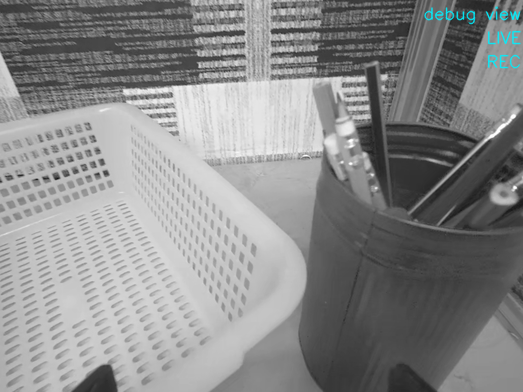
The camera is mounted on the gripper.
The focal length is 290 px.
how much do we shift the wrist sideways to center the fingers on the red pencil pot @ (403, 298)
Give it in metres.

Right: 0.069 m.

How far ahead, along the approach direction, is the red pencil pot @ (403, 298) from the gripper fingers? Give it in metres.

0.043 m.

